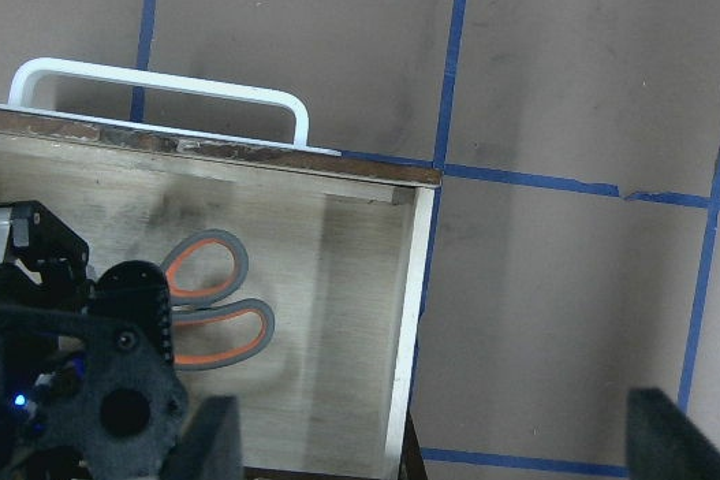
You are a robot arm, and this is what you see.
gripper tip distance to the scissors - 27 centimetres
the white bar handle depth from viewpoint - 36 centimetres
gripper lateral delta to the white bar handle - left: 21 centimetres
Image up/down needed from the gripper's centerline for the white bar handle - up
